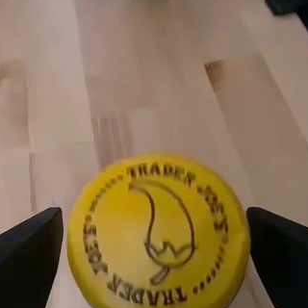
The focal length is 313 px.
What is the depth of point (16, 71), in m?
0.260
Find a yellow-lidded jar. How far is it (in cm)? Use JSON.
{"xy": [157, 243], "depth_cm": 7.7}
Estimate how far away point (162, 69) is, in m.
0.248
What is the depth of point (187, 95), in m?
0.233
